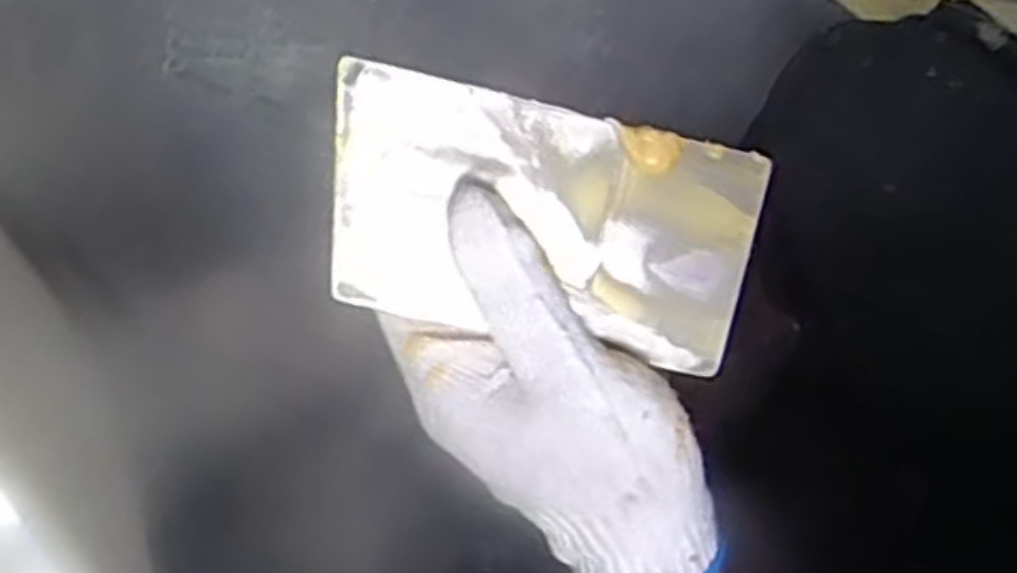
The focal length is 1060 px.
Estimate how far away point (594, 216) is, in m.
0.334
